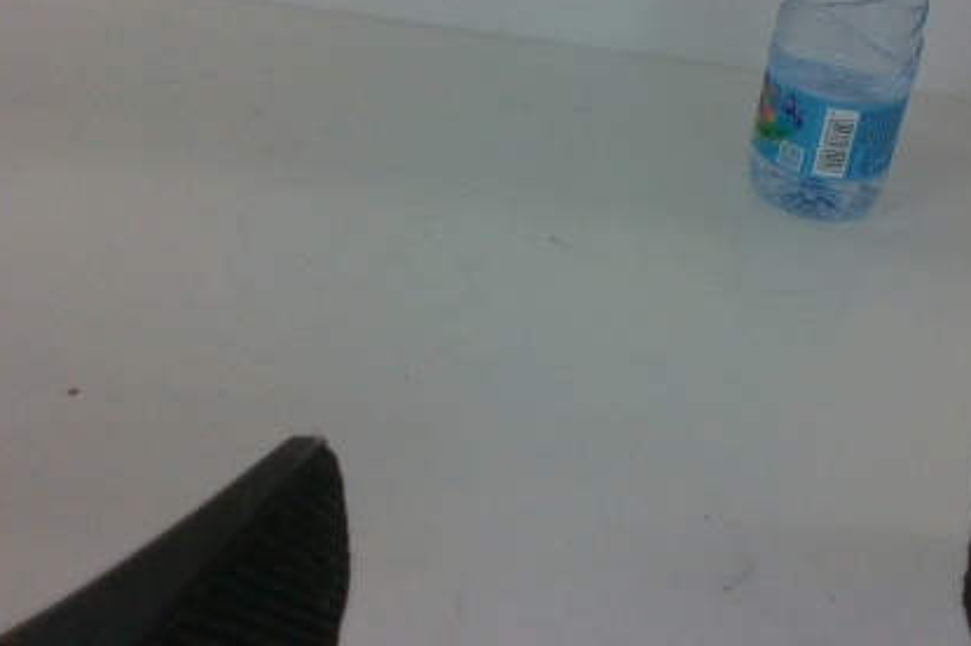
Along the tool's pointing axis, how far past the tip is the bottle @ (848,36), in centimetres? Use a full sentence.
Along where the gripper points, the separation between its tips and the bottle @ (848,36) is 34.6 centimetres.
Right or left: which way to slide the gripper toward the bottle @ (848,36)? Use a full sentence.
To center on the bottle @ (848,36), the arm must translate right.
